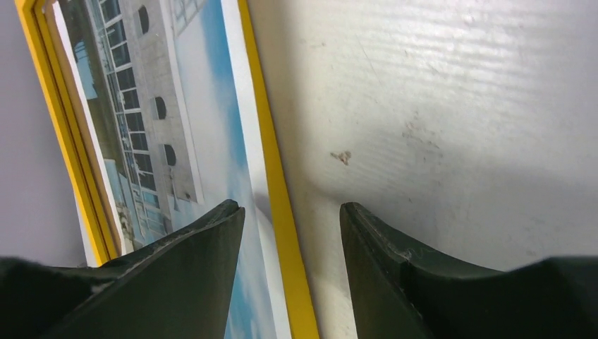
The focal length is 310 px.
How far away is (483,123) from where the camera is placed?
0.346 feet

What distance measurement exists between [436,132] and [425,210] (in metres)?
0.033

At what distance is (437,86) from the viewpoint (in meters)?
0.112

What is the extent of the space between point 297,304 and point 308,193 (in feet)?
0.206

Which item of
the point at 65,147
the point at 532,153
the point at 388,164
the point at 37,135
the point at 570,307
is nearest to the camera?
the point at 570,307

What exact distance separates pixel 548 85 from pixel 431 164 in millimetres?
44

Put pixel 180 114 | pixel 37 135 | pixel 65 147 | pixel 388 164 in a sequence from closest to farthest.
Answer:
pixel 388 164
pixel 180 114
pixel 65 147
pixel 37 135

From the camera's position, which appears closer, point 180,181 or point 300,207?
point 300,207

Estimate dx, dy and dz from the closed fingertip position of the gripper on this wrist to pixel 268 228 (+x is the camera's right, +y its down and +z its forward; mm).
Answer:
(-11, 12, 6)

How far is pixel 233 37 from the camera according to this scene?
0.451ft

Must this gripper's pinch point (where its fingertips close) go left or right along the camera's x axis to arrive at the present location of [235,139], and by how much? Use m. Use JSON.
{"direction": "left", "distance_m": 0.029}

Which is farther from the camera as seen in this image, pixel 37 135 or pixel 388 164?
pixel 37 135

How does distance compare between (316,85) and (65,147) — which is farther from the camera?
(65,147)

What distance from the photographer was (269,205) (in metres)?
0.154

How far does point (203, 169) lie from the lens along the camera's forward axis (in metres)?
0.197

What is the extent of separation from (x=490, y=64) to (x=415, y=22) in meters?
0.030

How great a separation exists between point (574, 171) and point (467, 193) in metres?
0.031

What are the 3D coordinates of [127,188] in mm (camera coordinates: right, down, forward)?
(-175, 20, 316)

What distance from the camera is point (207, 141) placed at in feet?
0.603

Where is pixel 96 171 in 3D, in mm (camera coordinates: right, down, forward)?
(-242, 3, 365)

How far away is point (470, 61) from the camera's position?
10.3cm

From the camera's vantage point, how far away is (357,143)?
139mm

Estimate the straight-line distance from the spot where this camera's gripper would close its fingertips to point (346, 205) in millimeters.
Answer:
29

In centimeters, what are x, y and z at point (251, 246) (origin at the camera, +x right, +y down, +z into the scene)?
(-2.5, 4.3, 17.0)

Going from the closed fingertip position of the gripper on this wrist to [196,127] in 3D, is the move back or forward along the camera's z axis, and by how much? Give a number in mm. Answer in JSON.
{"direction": "forward", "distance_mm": 42}

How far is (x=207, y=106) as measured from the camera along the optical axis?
0.570 ft

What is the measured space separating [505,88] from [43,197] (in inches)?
24.66
